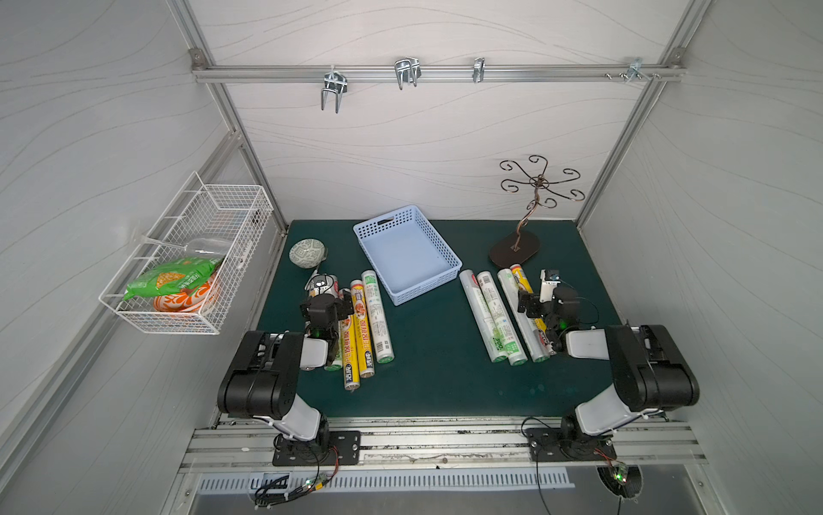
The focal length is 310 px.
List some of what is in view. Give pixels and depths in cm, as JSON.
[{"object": "white slotted cable duct", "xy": [228, 484], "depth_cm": 70.0}, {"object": "bronze jewelry tree stand", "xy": [517, 246], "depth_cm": 113.4}, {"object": "green snack bag", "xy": [181, 275], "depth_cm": 55.4}, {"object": "orange snack bag", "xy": [188, 300], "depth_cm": 63.5}]
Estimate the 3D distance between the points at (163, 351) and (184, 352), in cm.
5.4
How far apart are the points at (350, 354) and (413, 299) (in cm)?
25.9
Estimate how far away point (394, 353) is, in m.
0.878
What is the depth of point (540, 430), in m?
0.771
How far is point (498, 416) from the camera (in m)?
0.809
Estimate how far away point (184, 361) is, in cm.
72.3
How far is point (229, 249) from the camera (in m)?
0.638
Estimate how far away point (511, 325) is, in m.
0.919
